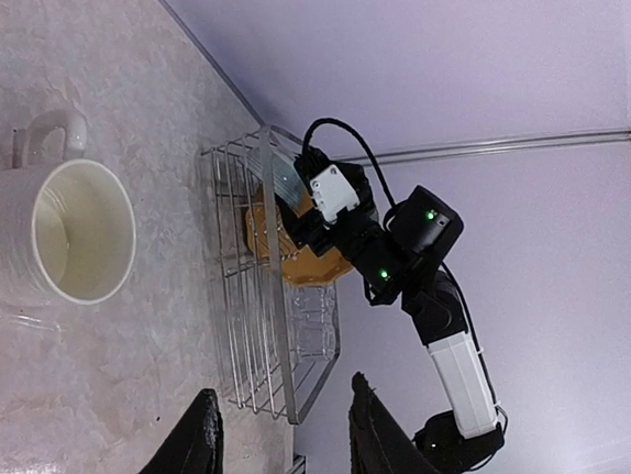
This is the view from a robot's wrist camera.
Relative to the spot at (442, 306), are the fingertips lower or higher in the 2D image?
lower
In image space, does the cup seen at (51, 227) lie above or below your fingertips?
above
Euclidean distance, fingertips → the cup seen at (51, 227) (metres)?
0.255
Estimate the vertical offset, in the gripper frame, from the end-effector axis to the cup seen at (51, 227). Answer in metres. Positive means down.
0.043
